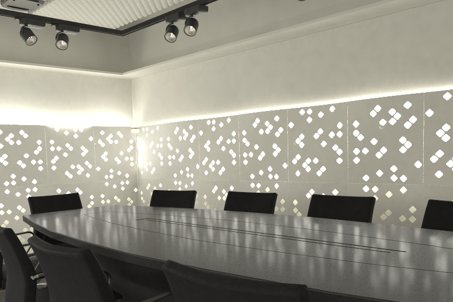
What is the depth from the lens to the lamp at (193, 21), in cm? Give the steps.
Edges: (204, 4), (187, 35)
Physical size parallel to the image plane ≈ 25.2 cm
Size in the image = √((204 − 187)² + (35 − 4)²) = 35 px
Focal length ≈ 460 px
Distance = focal length × physical size / size in the image = 460 × 25.2 / 35 = 331.2 cm
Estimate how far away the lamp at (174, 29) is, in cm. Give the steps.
Edges: (183, 11), (167, 41)
Physical size parallel to the image plane ≈ 25.5 cm
Size in the image = √((183 − 167)² + (41 − 11)²) = 34 px
Distance = focal length × physical size / size in the image = 460 × 25.5 / 34 = 345.0 cm
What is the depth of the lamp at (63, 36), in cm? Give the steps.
Edges: (63, 24), (63, 50)
Physical size parallel to the image plane ≈ 20.4 cm
Size in the image = 50 − 24 = 26 px
Distance = focal length × physical size / size in the image = 460 × 20.4 / 26 = 360.9 cm
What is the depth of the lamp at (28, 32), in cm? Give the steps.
Edges: (30, 18), (30, 45)
Physical size parallel to the image plane ≈ 20.2 cm
Size in the image = 45 − 18 = 27 px
Distance = focal length × physical size / size in the image = 460 × 20.2 / 27 = 344.1 cm
